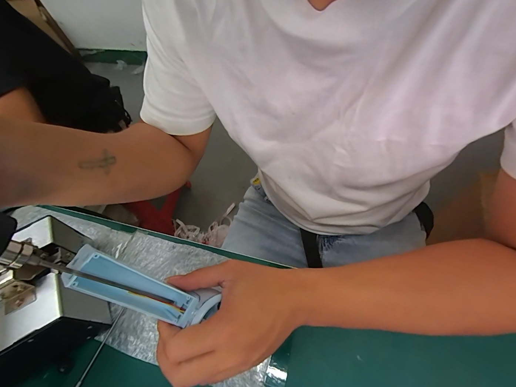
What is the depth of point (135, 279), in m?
0.175
